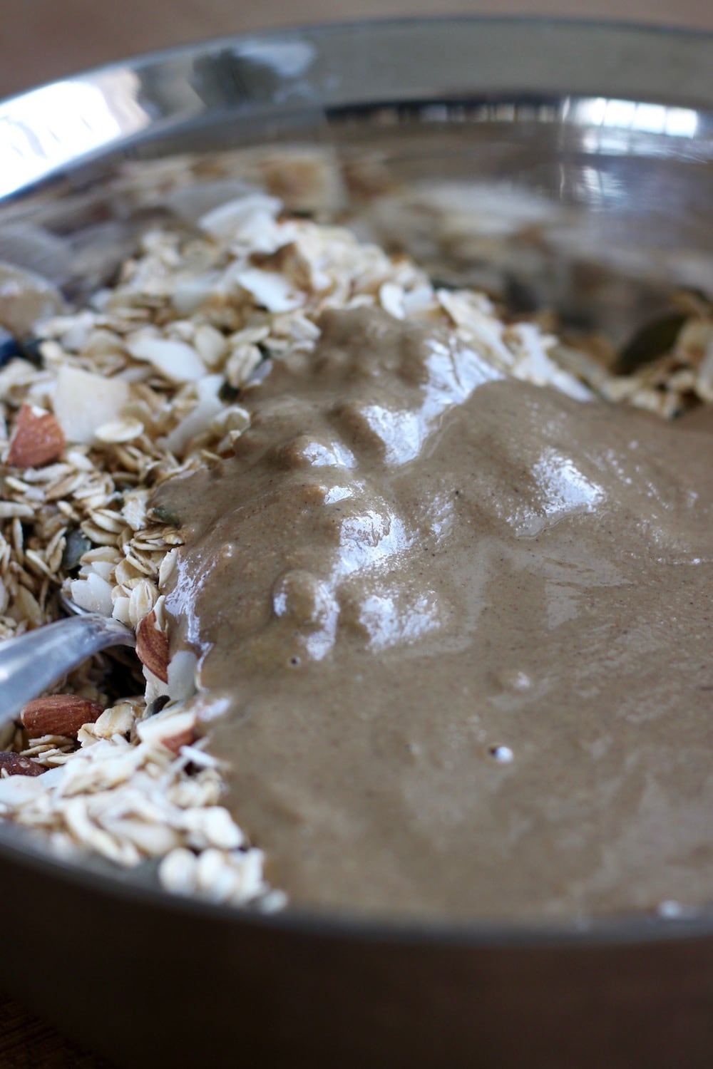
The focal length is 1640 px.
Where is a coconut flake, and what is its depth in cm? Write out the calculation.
Location: (197, 415)
Endpoints: (173, 452), (222, 375)
Size in the image = √((222 − 173)² + (452 − 375)²) = 91 px
Real size ≈ 2.4 cm
Depth = focal length × real size ÷ size in the image = 1640 × 2.4 ÷ 91 = 43.3 cm
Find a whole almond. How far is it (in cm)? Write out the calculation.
Location: (59, 714)
Endpoints: (21, 720), (103, 709)
Size in the image = √((103 − 21)² + (720 − 709)²) = 83 px
Real size ≈ 1.9 cm
Depth = focal length × real size ÷ size in the image = 1640 × 1.9 ÷ 83 = 37.5 cm
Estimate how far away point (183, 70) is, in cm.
49.8
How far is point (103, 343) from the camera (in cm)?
46.2
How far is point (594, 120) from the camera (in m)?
0.49
